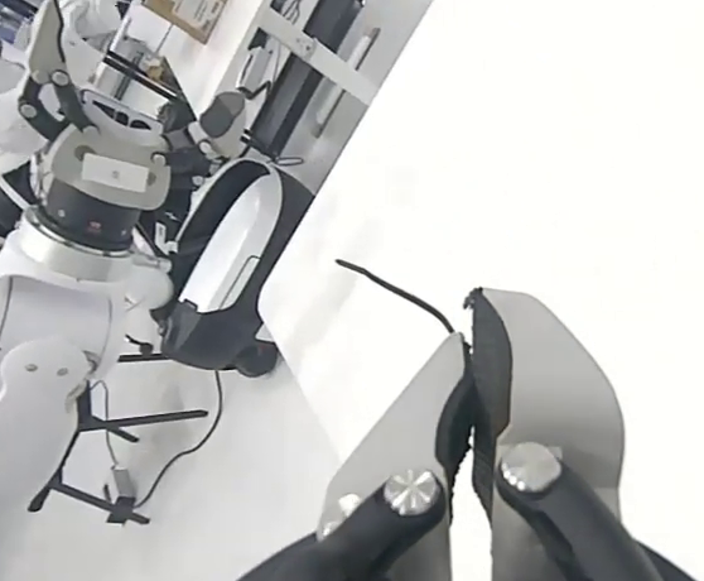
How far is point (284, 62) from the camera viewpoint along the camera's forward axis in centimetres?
242.6

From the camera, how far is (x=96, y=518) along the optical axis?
109.62 inches

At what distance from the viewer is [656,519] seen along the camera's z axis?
0.805ft

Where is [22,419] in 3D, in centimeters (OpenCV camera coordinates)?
(-24.5, 10.7, 52.6)

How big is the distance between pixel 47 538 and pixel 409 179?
3347 mm

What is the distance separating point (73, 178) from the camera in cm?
46.3

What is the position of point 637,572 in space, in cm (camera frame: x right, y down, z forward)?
(3.5, 3.5, 6.1)

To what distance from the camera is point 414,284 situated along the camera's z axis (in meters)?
0.487

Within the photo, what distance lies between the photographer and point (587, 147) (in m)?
0.368

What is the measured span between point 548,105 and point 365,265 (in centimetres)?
23.0

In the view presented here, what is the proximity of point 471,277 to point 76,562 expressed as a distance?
295.4cm

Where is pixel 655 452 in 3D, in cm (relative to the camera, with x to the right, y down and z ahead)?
(15.8, 8.5, 25.9)

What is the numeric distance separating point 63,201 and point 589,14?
40.4 cm

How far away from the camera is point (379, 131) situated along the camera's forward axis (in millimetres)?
621

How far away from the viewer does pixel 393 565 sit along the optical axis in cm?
7.5

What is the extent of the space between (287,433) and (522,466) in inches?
70.53

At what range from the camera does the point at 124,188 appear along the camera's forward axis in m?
0.475

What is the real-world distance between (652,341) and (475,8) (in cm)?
40.2
